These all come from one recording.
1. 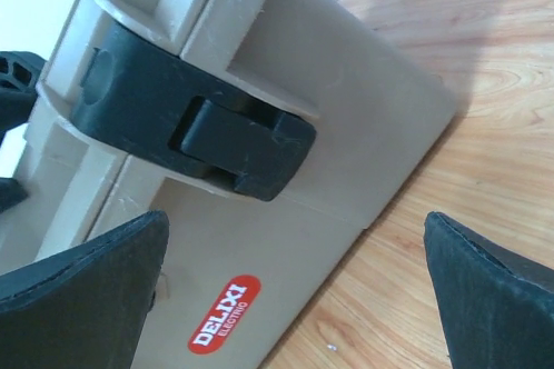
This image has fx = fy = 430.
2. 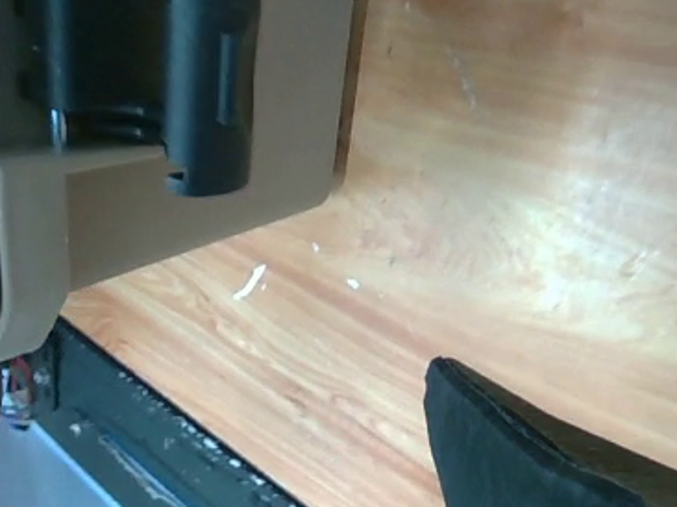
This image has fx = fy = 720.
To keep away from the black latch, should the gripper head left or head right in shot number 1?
right

